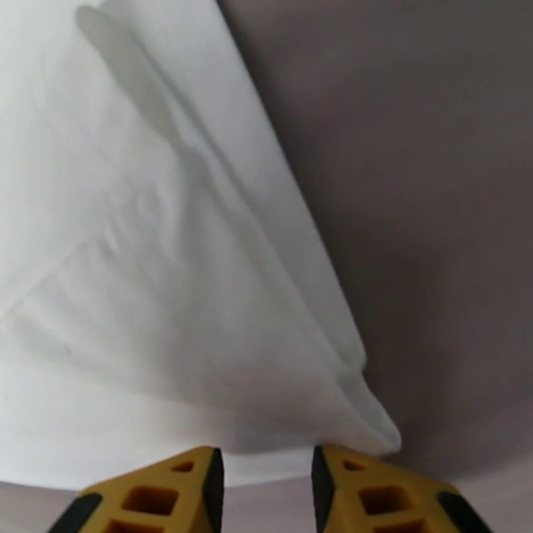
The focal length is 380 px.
Operator: The white cloth at pixel x=131, y=300 is how far from the camera, in centimeters? Answer in JSON.
Robot: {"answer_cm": 9.4}
Operator: Should the hand be moved left or right to match up with the white cloth at pixel x=131, y=300? Answer in JSON.
Robot: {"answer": "left"}
Operator: In the image seen by the wrist camera, must the arm shift upward or downward to aim at the white cloth at pixel x=131, y=300? Answer in JSON.
Robot: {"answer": "up"}
